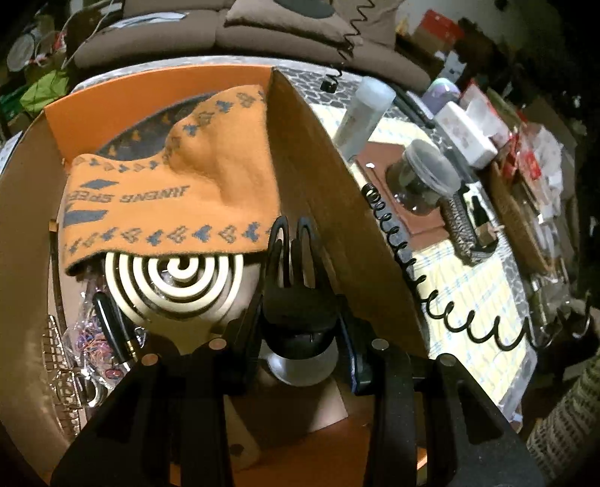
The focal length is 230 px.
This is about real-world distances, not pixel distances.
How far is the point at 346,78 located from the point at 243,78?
41.2 cm

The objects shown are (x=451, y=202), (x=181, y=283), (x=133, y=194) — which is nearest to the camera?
(x=181, y=283)

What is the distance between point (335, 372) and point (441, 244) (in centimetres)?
21.8

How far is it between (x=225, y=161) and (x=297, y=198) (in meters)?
0.06

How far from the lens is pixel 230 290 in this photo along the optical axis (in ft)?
0.46

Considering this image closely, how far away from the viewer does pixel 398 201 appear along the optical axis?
268 mm

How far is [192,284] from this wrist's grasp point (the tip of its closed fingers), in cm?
6.8

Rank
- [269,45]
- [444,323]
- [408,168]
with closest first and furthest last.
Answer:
[444,323] < [408,168] < [269,45]

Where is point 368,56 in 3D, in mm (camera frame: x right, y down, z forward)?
(341, -894, 816)

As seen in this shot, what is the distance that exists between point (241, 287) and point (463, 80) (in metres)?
2.47

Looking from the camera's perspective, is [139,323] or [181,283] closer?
[139,323]

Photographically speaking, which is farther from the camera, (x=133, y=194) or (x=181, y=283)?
(x=133, y=194)

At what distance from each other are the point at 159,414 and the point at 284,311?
0.216ft

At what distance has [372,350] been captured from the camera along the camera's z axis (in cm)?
7.4

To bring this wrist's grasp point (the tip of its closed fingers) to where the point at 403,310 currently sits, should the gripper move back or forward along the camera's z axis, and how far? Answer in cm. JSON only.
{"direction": "back", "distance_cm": 3.1}

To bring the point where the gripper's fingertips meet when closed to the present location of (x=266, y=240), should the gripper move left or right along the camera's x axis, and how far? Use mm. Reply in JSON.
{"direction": "left", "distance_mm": 20}

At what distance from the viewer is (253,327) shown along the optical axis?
0.09 meters

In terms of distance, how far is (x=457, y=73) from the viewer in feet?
4.06

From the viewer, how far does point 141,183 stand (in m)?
0.16

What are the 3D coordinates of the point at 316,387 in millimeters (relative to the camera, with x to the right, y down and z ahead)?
(14, 108, 148)

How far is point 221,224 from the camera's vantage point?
0.14 meters

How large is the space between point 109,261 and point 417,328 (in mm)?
170

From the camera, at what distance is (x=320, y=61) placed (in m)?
0.77

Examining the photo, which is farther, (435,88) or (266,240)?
(435,88)

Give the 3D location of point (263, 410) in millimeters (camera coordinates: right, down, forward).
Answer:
(-24, 118, 130)

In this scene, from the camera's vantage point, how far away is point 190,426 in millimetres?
40

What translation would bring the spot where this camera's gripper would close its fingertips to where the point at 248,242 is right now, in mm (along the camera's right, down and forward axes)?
(-31, -34, 13)
